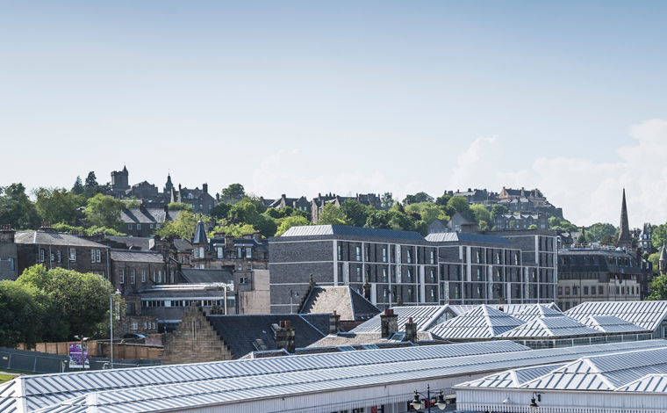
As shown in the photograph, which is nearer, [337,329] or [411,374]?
[411,374]

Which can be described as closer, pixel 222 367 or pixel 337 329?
pixel 222 367

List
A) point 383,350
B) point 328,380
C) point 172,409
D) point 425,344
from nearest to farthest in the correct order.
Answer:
point 172,409, point 328,380, point 383,350, point 425,344

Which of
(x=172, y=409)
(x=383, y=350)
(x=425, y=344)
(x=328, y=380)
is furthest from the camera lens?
(x=425, y=344)

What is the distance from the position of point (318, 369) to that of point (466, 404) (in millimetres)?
11259

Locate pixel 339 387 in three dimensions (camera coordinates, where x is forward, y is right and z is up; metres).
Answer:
(45.41, 0.27, -8.69)

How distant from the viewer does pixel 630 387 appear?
40.7 meters

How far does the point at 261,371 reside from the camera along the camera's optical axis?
166 feet

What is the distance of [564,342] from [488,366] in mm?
22456

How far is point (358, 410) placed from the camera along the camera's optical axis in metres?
47.5

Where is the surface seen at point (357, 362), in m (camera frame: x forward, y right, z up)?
(55.56, 1.42, -9.18)

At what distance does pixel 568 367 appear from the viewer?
4394 centimetres

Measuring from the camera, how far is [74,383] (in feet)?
138

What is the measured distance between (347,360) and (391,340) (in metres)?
15.3

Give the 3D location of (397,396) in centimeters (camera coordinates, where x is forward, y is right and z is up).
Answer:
(4878, 329, -983)

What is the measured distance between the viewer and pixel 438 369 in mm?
54156

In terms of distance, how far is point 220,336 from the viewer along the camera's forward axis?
209 feet

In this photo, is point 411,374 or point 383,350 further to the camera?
point 383,350

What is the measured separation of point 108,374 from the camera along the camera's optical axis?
148 ft

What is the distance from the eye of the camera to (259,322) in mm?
69562

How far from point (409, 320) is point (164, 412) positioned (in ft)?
118

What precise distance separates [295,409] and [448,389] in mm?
12403

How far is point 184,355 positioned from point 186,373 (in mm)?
16134
